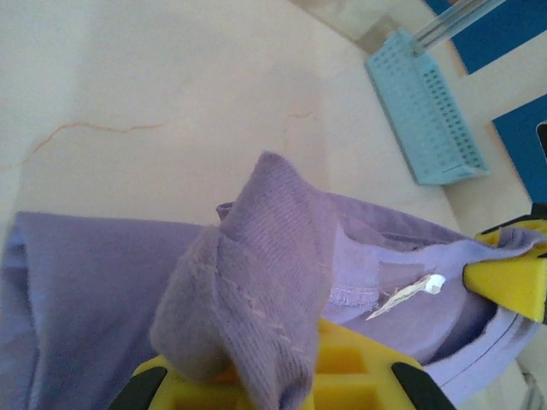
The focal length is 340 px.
Along the camera's viewing axis, point (197, 188) is 25.8 cm out.
The estimated depth of the basket at (426, 111) from the camera is 57.8 cm.
In the comparison between the white neck label at (413, 292) and point (393, 96), the closer to the camera is the white neck label at (413, 292).
Between point (339, 166) and the white neck label at (413, 292), the distance is 29.6 cm.
Measured from the camera, point (308, 215) is 7.8 cm away.
